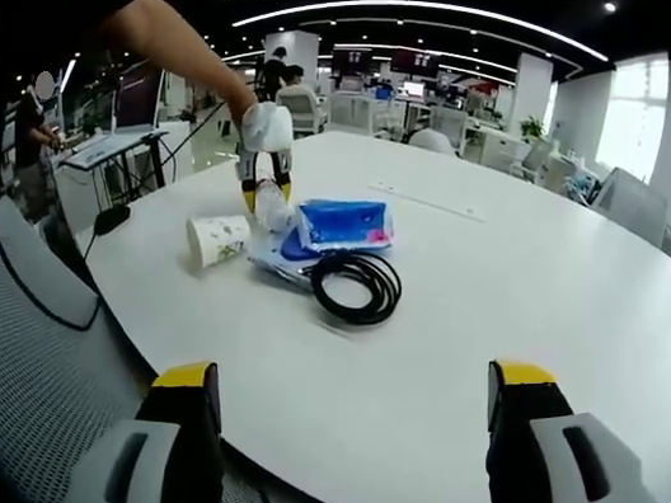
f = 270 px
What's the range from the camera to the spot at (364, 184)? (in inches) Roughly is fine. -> 25 inches
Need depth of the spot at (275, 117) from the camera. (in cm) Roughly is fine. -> 33 centimetres
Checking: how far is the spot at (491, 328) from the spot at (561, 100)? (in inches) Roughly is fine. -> 233 inches
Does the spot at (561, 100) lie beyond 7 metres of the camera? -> No
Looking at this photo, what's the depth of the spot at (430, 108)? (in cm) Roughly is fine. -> 279 centimetres
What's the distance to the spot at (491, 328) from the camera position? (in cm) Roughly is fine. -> 29 centimetres
